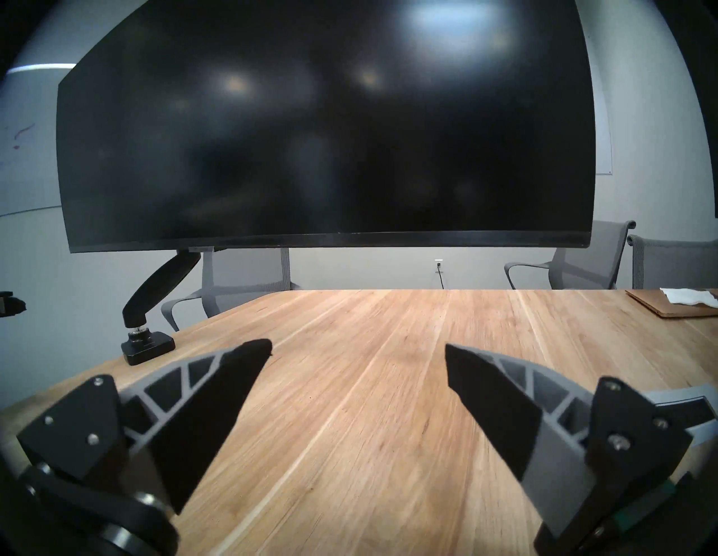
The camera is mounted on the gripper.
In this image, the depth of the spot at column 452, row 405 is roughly 12 inches.
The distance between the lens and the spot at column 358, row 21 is 8 inches.
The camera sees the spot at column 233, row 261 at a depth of 53 inches.
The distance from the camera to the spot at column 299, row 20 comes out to 9 inches.
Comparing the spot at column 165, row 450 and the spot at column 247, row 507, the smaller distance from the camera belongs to the spot at column 165, row 450.
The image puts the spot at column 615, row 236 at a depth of 37 inches.
